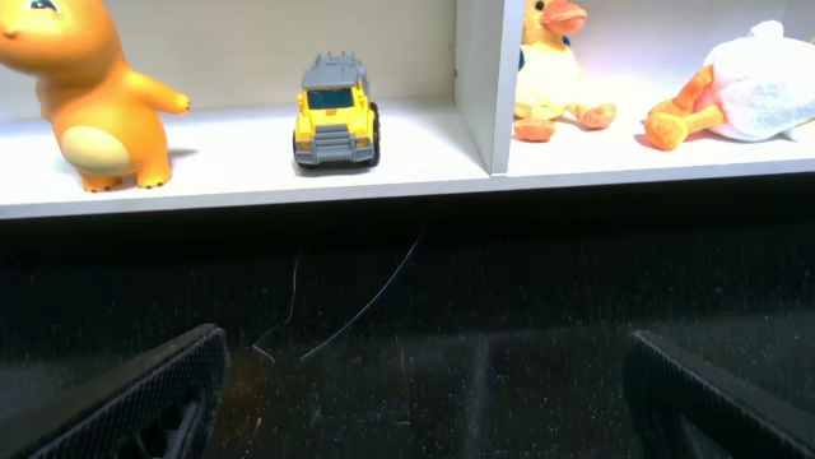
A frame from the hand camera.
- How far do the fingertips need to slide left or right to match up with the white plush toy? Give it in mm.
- 239 millimetres to the right
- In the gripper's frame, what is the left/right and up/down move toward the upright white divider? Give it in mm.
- 46 millimetres to the right, 39 millimetres up
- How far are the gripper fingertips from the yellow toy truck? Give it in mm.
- 228 millimetres
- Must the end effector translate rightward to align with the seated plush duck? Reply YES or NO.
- YES
